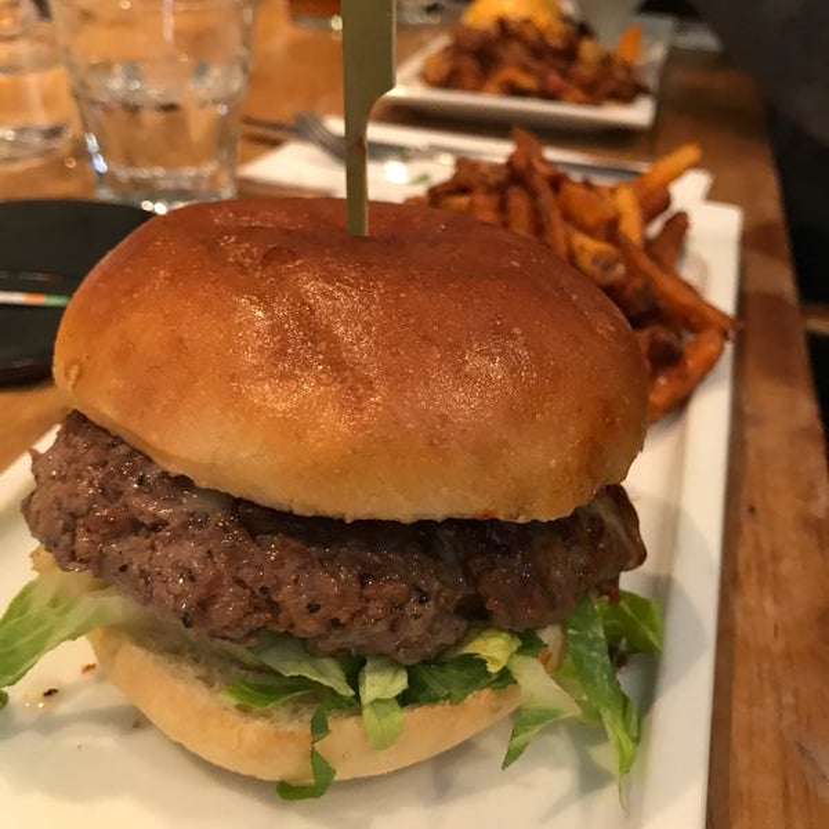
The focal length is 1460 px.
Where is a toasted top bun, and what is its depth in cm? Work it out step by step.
Position in the image: (357, 361)
Edge pixels: (62, 324), (643, 402)
Apparent size = √((643 − 62)² + (402 − 324)²) = 586 px
Actual size ≈ 12.0 cm
Depth = focal length × actual size ÷ apparent size = 1460 × 12.0 ÷ 586 = 29.9 cm
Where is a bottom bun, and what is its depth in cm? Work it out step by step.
Position in the image: (274, 727)
Edge pixels: (104, 673), (506, 715)
Apparent size = √((506 − 104)² + (715 − 673)²) = 404 px
Actual size ≈ 8.4 cm
Depth = focal length × actual size ÷ apparent size = 1460 × 8.4 ÷ 404 = 30.4 cm
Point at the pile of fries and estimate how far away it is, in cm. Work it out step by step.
Position in the image: (608, 250)
Edge pixels: (459, 159), (721, 353)
Apparent size = √((721 − 459)² + (353 − 159)²) = 326 px
Actual size ≈ 10.1 cm
Depth = focal length × actual size ÷ apparent size = 1460 × 10.1 ÷ 326 = 45.2 cm
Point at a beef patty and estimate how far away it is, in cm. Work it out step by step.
Position in the image: (311, 556)
Edge pixels: (29, 522), (632, 567)
Apparent size = √((632 − 29)² + (567 − 522)²) = 605 px
Actual size ≈ 12.4 cm
Depth = focal length × actual size ÷ apparent size = 1460 × 12.4 ÷ 605 = 29.9 cm
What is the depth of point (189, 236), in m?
0.319
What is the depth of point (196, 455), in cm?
28.9
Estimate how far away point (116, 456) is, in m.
0.306
